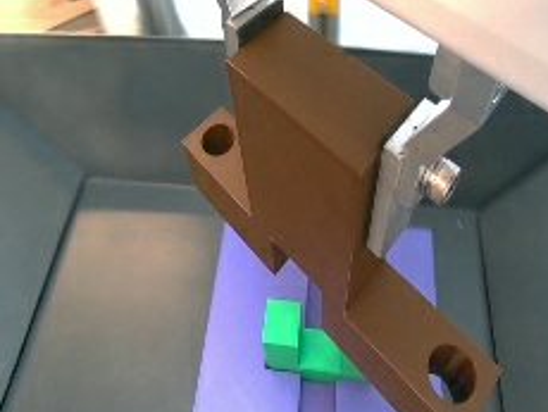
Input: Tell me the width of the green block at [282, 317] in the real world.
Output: 3.0cm
